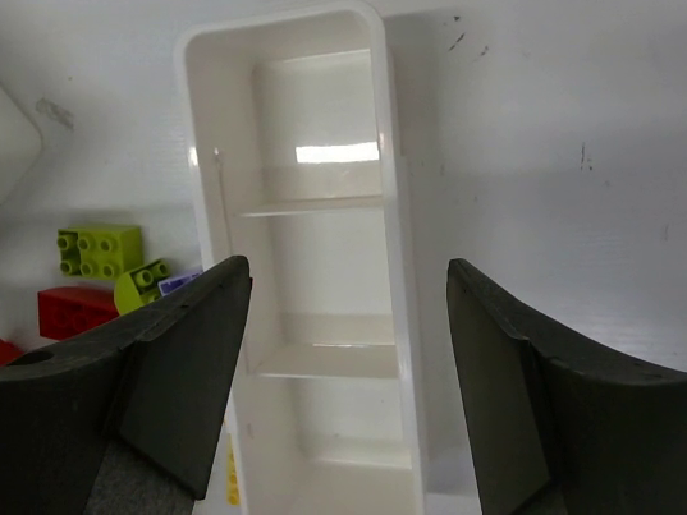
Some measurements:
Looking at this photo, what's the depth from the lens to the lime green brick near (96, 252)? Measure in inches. About 12.2 inches.
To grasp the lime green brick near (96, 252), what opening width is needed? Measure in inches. About 1.3 inches.
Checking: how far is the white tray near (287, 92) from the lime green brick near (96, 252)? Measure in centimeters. About 15.7 centimeters.
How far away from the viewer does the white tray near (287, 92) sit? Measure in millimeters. About 277 millimeters.
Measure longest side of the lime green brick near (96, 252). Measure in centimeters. About 5.2 centimeters.
